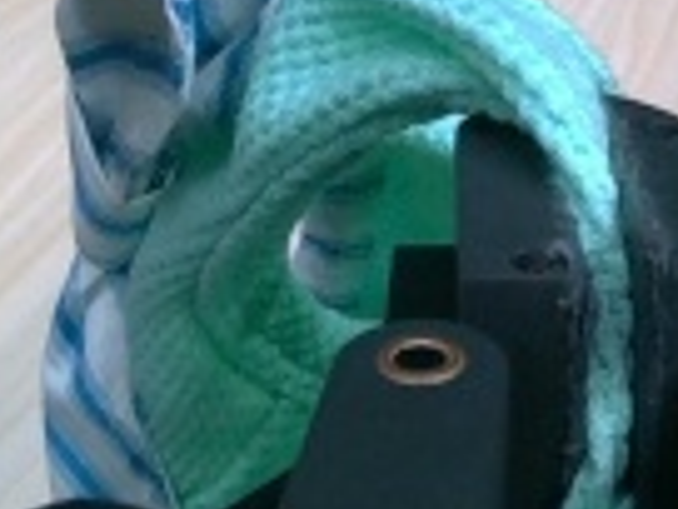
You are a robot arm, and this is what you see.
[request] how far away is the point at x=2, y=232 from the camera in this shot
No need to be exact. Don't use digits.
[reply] Forty-one centimetres.
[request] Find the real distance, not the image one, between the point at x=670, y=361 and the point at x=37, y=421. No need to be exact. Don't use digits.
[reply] Thirty-two centimetres.
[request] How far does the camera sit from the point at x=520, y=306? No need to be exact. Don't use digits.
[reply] Eight centimetres.
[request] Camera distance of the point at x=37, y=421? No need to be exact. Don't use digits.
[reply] Thirty-seven centimetres.
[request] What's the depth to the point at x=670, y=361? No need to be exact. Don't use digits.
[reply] Eight centimetres.
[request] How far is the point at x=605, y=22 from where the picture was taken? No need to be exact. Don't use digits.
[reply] Forty-seven centimetres.
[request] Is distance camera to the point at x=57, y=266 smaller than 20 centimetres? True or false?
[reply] False.
